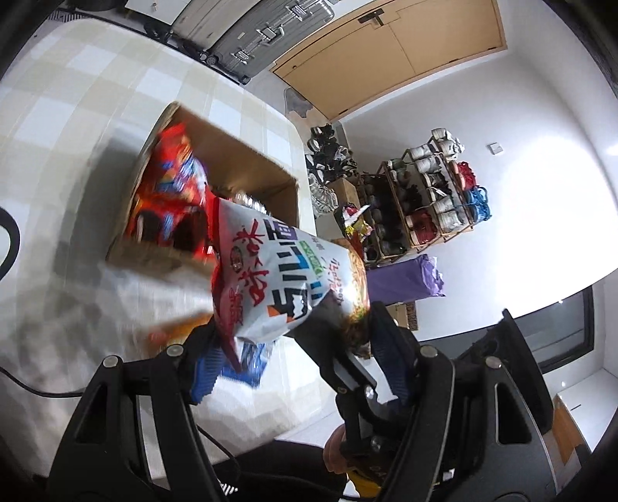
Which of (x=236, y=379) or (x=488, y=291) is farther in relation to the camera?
(x=488, y=291)

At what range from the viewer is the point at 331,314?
0.10 meters

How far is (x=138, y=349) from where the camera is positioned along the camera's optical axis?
0.760ft

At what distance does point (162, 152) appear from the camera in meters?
0.22

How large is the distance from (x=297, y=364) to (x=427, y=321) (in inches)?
75.84

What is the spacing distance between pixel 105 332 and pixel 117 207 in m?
0.17

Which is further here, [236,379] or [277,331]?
[236,379]

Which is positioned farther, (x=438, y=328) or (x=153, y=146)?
(x=438, y=328)

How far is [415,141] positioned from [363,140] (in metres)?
0.68

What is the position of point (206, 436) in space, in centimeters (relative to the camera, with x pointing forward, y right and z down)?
(25.6, -14.4, 28.9)

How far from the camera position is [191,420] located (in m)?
0.05

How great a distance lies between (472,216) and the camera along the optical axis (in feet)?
5.04

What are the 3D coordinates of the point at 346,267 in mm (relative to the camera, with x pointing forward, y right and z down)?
(120, 23, 11)

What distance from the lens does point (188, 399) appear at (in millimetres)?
60

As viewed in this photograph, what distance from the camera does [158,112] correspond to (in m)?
0.34

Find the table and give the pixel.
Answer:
(77, 116)

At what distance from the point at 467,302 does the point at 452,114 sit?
2026mm

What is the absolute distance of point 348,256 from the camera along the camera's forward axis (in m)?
0.13
